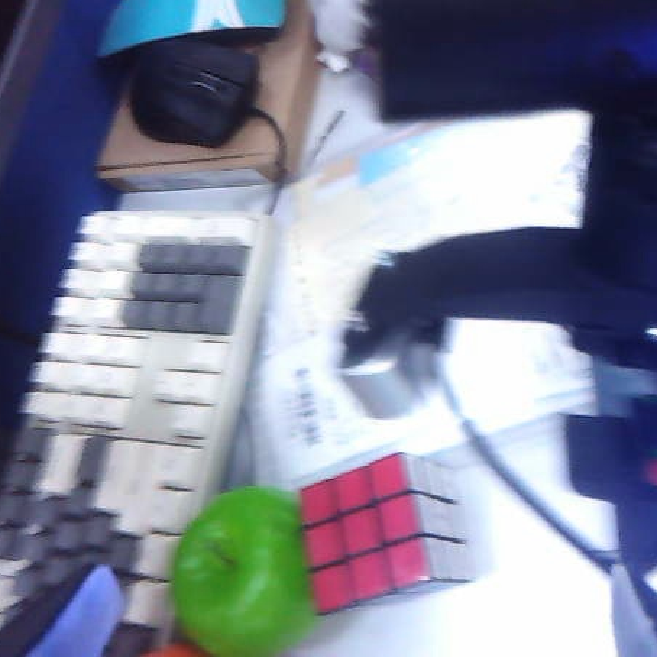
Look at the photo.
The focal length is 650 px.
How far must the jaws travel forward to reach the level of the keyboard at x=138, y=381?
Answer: 0.264 m
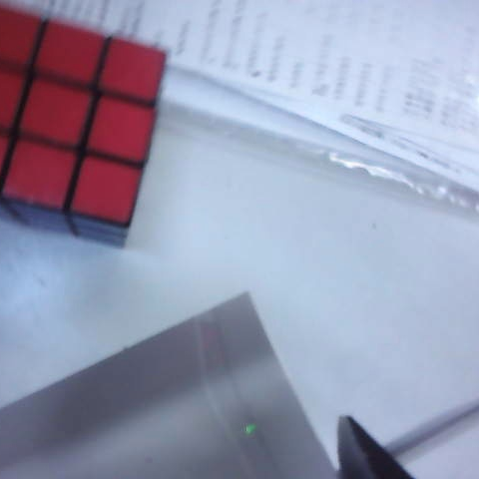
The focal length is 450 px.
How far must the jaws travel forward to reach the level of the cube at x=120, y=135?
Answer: 0.067 m
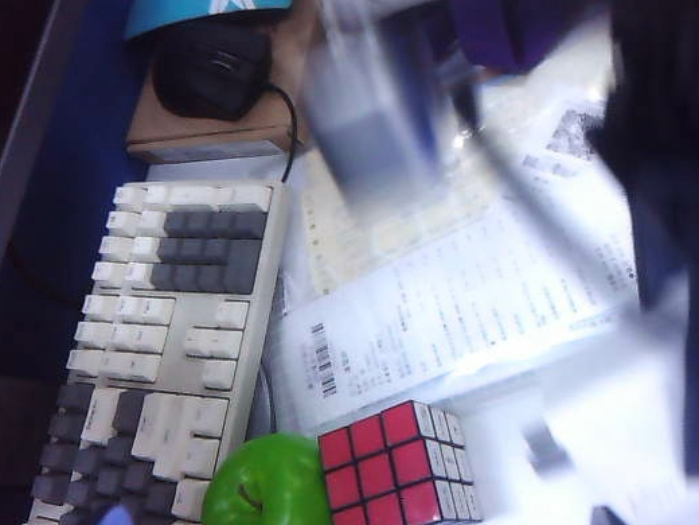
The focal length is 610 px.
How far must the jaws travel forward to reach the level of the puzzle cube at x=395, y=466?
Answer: 0.146 m
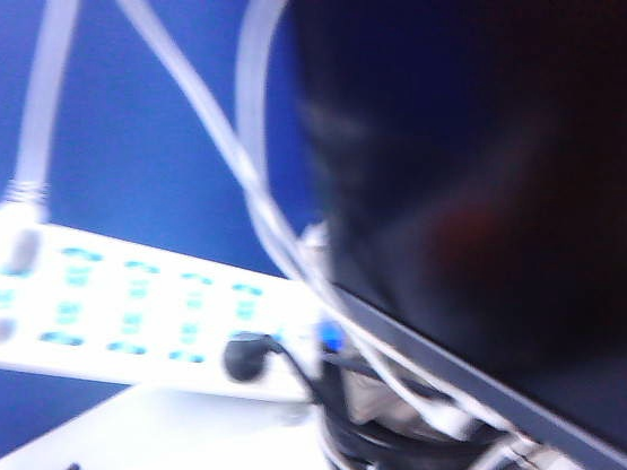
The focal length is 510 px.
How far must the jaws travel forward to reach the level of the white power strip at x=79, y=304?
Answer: 0.234 m
